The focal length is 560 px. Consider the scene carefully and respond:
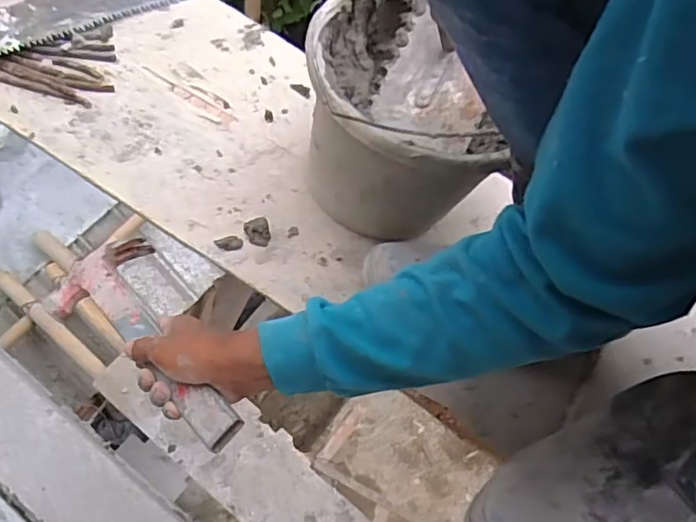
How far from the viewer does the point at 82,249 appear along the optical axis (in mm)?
2408

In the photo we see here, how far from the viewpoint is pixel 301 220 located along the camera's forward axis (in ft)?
1.963

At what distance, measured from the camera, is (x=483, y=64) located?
35.5 cm

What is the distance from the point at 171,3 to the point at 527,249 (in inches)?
22.55

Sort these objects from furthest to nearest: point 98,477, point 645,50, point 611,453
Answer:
1. point 611,453
2. point 98,477
3. point 645,50

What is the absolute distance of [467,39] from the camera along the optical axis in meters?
0.348

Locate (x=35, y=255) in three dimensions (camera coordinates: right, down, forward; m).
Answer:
(-1.408, -0.029, 2.324)

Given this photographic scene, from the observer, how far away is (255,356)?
41.9cm

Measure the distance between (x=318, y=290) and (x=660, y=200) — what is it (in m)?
0.315

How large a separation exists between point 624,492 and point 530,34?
348 millimetres

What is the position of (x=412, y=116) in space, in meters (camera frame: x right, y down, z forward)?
(0.051, -0.131, 0.570)

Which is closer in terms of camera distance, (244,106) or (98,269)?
(98,269)

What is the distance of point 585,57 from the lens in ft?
1.006

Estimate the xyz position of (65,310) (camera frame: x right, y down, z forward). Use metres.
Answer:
(-0.296, 0.051, 0.542)

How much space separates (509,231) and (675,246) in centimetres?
9.6

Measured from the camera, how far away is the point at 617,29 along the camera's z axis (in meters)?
0.289

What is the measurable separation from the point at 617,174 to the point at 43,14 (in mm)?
629

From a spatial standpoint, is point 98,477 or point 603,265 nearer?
point 603,265

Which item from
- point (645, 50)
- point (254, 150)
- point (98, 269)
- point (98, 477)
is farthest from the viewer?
point (254, 150)

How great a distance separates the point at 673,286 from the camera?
33.7 cm

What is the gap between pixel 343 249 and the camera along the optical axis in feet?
1.947

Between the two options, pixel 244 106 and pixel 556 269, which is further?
pixel 244 106
